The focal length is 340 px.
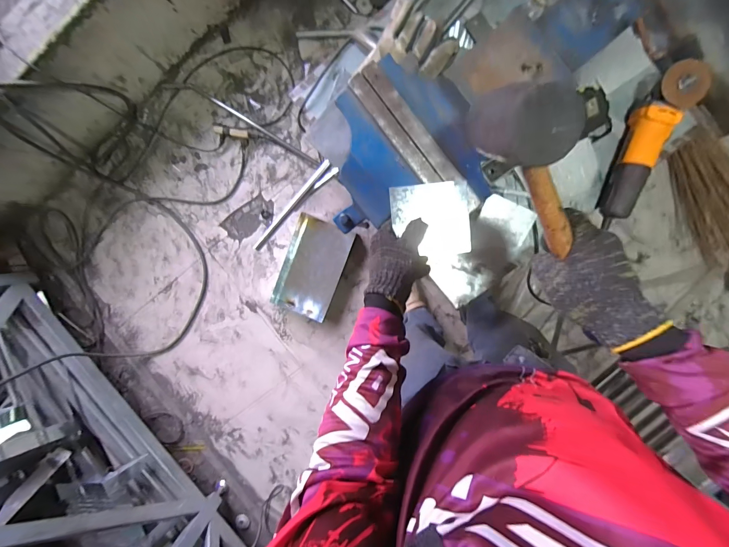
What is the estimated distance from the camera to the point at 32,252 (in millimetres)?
1326

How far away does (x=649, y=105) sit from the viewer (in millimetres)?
621

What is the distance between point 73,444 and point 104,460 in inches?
5.11

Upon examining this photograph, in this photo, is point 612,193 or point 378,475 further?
point 612,193

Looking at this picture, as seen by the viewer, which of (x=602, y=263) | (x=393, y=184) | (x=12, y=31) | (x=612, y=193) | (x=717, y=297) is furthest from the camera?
(x=717, y=297)

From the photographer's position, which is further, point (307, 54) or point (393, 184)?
point (307, 54)

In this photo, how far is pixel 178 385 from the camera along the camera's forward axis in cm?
140.5

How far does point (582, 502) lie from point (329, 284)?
1136mm

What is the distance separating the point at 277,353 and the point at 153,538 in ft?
2.458

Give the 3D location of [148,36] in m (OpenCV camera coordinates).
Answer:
(-0.693, -0.761, 1.077)

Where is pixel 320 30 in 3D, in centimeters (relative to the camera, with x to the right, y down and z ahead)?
(-15.7, -86.6, 119.4)

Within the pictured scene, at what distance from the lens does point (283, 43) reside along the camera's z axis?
3.958ft

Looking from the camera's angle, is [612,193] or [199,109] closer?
[612,193]

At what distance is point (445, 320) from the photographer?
4.272 feet

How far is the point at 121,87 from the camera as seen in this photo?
115.8 cm

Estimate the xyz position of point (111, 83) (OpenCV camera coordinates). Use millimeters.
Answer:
(-843, -632, 1118)

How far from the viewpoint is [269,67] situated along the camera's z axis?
1222 mm

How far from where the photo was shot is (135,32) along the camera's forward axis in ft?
3.391

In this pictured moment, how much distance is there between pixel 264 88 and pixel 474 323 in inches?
43.72

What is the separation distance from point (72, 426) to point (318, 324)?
3.197 ft

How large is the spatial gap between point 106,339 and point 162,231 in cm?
50.9

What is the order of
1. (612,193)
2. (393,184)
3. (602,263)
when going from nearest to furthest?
(602,263) < (393,184) < (612,193)

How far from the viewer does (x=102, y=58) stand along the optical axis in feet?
3.395
